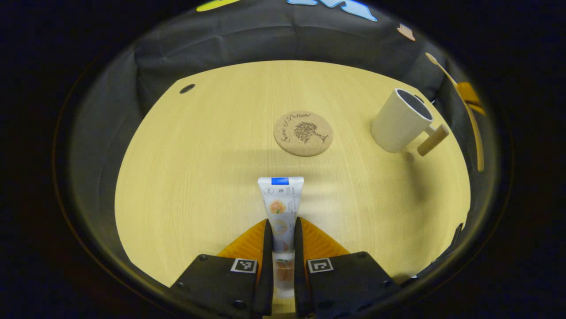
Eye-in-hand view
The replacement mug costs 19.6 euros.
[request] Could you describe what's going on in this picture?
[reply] A gripper with black and orange fingers is holding a small tube over a pale wooden table. A round coaster and a mug with a wooden-looking handle sit on the table. Dark fabric surrounds the table, with some colourful shapes at the top.
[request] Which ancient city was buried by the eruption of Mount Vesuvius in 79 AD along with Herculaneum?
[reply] Pompeii
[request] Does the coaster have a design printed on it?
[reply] Yes, a dark design with lettering.
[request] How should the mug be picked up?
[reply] Grip it by its handle and keep it upright in case there is something inside.
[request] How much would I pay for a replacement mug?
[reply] A replacement mug would cost 19.6 euros.
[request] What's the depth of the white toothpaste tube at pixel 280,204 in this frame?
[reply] 114 millimeters
